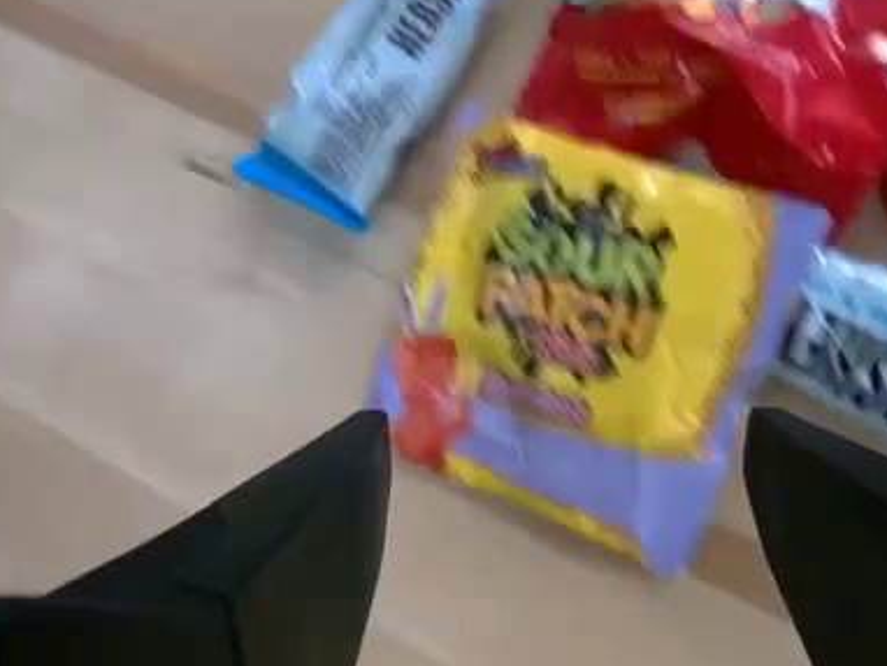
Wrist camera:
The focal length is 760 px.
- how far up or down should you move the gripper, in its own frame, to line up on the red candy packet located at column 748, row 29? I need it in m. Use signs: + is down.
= -0.06
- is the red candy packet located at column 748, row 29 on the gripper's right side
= Yes
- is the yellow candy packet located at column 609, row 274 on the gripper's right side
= Yes
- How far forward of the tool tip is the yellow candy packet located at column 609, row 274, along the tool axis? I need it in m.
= 0.05
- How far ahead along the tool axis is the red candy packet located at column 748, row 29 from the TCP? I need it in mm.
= 56
